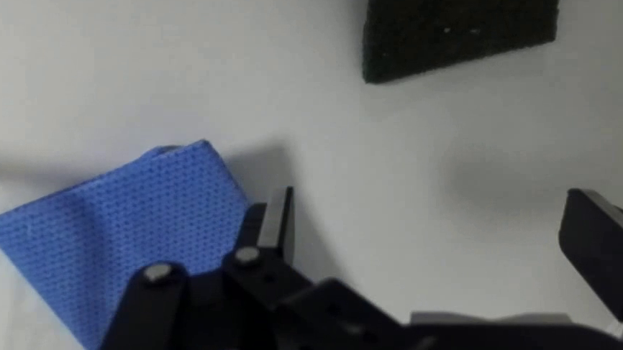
> Camera-to-spot at pixel <301, 88> range, in mm? A rough figure will do.
264
> What's farther from the viewpoint: the spot at pixel <321, 113> or the spot at pixel <146, 174>?
spot at pixel <321, 113>
> Find the depth of the spot at pixel <297, 169>. Use mm. A rough figure will do.
282
> If you measured straight from the spot at pixel <321, 113> to the spot at pixel <146, 174> with a ruler, what would you get, in mm? A rough figure will do.
93
> Report the depth value at the spot at pixel <79, 248>. Use mm. A rough figure will do.
245
> Camera distance of the spot at pixel <230, 88>, in mm? A rough figure will do.
253
> How far off is the spot at pixel <370, 4> from whoever took this picture, in mm? A rough figure will do.
249
> how far apart the spot at pixel <79, 248> and the spot at pixel <230, 88>
Use mm. A rough figure will do.
100
